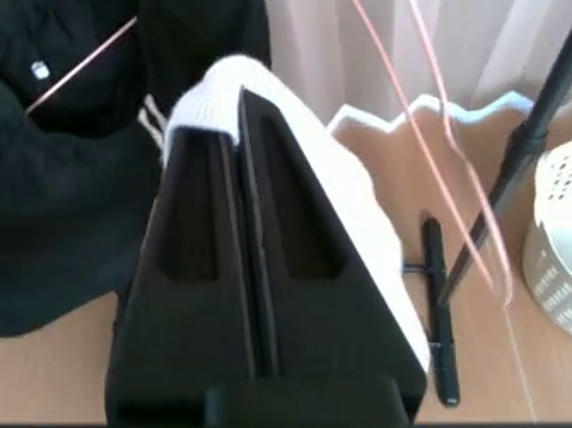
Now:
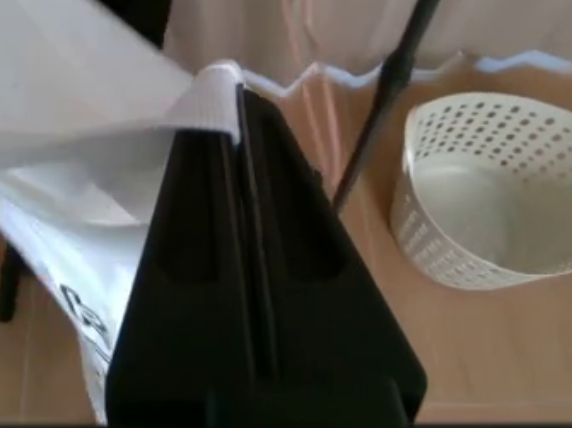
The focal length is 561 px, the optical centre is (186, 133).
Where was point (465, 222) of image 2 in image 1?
out of view
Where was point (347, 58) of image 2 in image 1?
[459, 92]
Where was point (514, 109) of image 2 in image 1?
out of view
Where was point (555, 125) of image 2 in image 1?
out of view
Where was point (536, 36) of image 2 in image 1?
out of view
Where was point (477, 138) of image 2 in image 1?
out of view
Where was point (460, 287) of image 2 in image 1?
out of view
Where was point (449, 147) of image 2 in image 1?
out of view
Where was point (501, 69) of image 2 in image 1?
out of view
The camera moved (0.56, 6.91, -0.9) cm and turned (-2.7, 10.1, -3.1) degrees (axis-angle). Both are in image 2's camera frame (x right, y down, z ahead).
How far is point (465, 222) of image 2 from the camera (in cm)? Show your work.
Same point in image 1: out of view, so can't triangulate
Depth ~ 133.7 cm
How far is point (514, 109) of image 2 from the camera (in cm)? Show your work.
Same point in image 1: out of view, so can't triangulate
Depth ~ 119.8 cm
